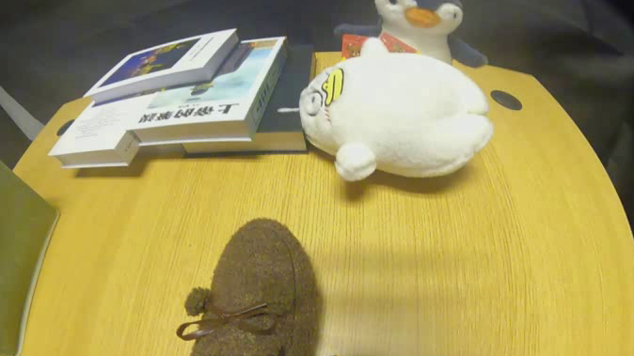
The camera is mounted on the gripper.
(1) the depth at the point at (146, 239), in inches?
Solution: 12.2in
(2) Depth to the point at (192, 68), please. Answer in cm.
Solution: 37.1cm
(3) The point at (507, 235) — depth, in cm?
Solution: 27.3cm
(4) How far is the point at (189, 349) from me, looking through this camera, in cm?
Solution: 21.6cm
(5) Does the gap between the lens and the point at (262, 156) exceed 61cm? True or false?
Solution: false
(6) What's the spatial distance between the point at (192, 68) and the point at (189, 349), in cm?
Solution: 38.8cm
